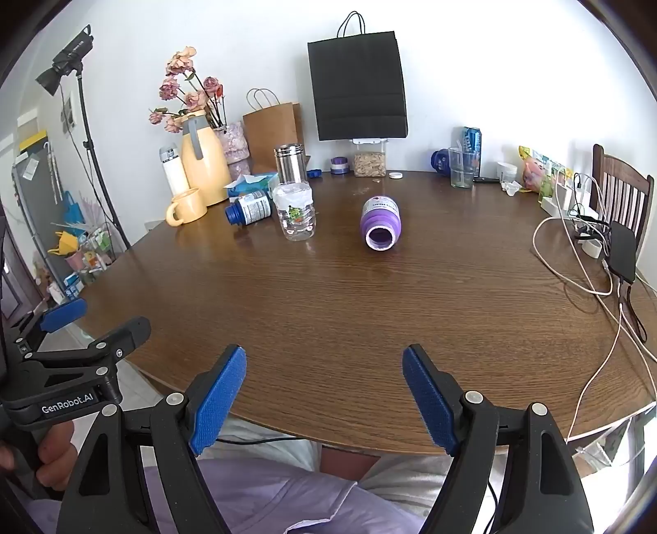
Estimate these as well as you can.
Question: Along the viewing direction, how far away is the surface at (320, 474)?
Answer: Depth: 21.5 centimetres.

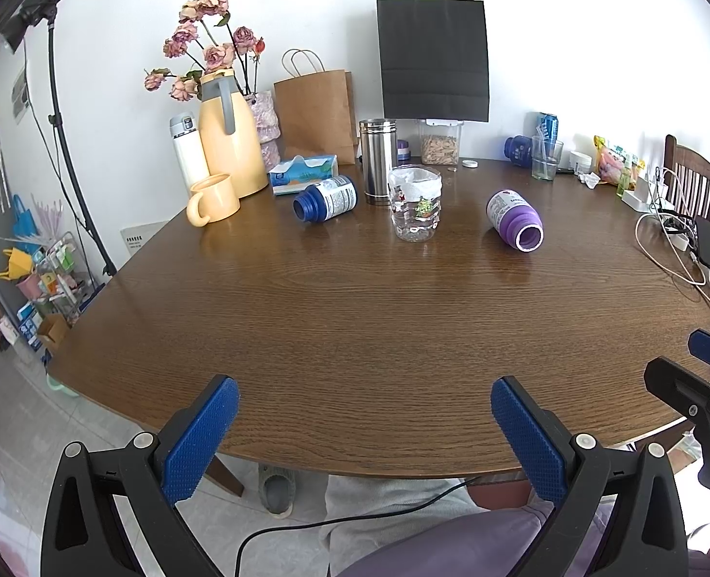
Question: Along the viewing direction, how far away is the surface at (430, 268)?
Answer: Depth: 35.7 centimetres.

